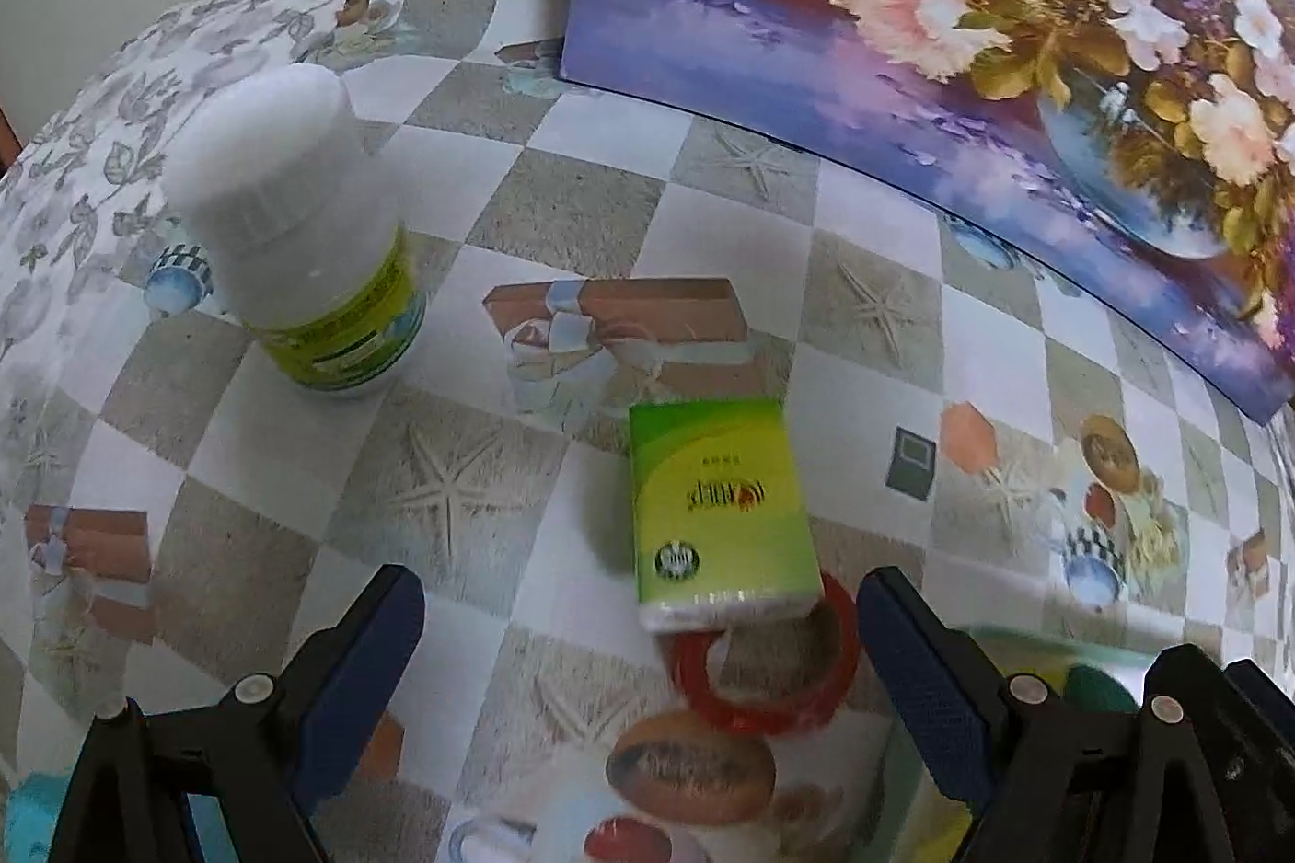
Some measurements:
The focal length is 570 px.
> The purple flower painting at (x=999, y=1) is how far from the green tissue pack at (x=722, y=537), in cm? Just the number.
25.8
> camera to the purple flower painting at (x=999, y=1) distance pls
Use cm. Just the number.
16.1
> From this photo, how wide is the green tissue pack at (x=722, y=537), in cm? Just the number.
4.6
